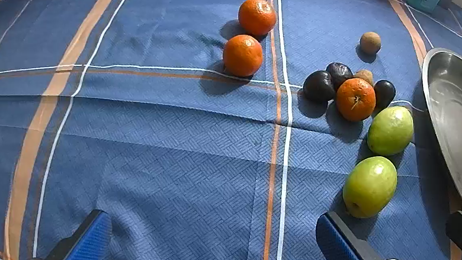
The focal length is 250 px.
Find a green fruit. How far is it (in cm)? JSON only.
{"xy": [368, 189], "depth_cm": 14.0}
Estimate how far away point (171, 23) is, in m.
0.244
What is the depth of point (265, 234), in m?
0.160
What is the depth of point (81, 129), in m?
0.198
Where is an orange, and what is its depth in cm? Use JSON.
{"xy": [241, 53], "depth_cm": 19.1}
